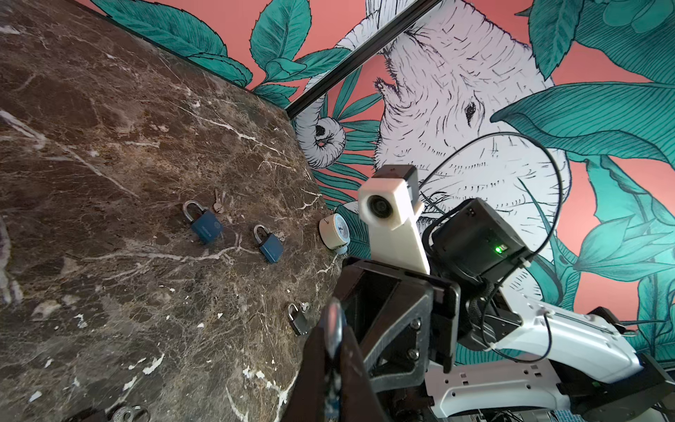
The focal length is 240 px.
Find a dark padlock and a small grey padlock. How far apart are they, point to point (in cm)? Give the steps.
Dark padlock: pixel (205, 226), depth ≈ 34.4 cm
Small grey padlock: pixel (296, 315), depth ≈ 43.1 cm
Difference across the image ≈ 20.0 cm
Depth difference = 43.1 − 34.4 = 8.7 cm
Total distance = √(difference across the image² + depth difference²) = √(20.0² + 8.7²) = 21.8 cm
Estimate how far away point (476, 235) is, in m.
0.22
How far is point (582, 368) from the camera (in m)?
0.28
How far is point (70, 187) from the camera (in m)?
0.25
